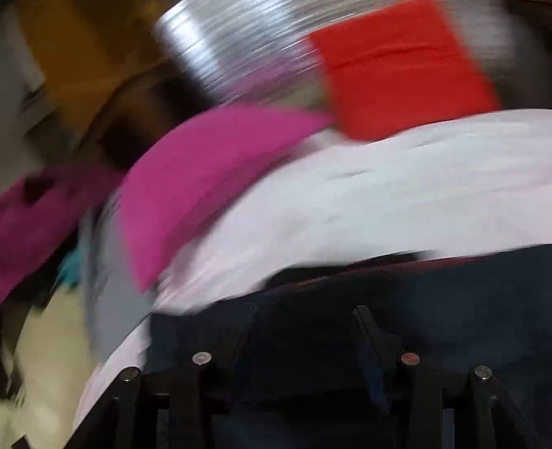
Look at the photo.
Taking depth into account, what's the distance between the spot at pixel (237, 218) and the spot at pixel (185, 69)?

62.4 centimeters

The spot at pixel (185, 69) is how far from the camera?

69.8 centimeters

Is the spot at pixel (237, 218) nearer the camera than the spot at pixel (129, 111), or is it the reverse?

the spot at pixel (237, 218)

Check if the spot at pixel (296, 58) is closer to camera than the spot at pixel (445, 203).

no

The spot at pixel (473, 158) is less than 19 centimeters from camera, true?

no

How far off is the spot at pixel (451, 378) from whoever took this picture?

5.6 centimeters

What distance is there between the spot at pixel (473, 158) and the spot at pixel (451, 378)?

36.6 centimeters

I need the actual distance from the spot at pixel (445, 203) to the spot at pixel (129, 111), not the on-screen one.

80.5 centimeters

